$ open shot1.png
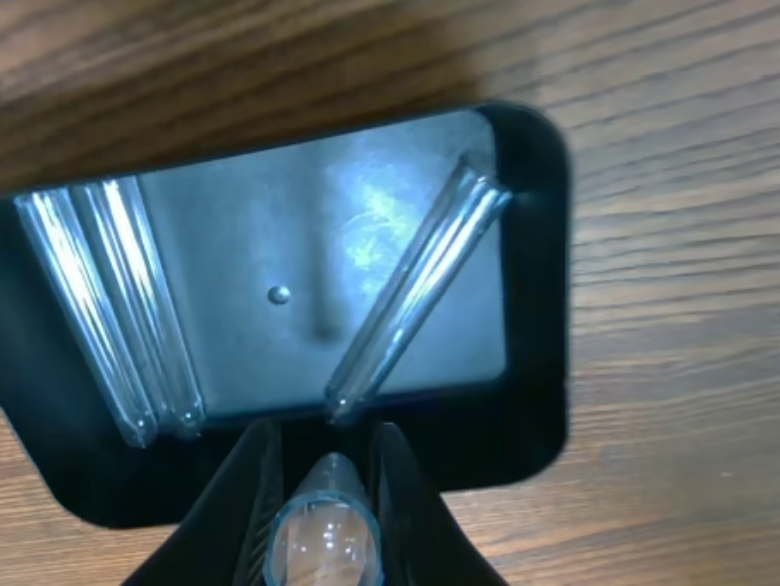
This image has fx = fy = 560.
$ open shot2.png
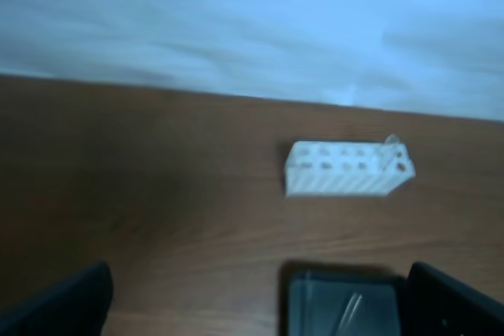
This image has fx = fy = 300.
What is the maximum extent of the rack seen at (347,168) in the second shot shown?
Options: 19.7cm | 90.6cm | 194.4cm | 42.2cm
19.7cm
